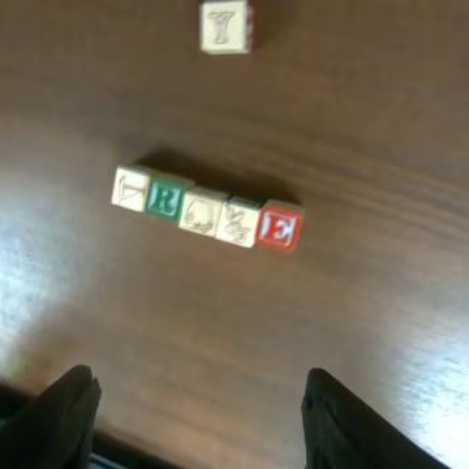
In the camera's image, would moving the green block @ [167, 189] straight to the left head it toward the red-marked block @ [283, 215]?
[A] no
[B] yes
[A] no
Counting the red-marked block @ [283, 215] and the green block @ [167, 189], how many lie further right in the image than the green block @ [167, 189]: one or none?
[A] one
[B] none
[A] one
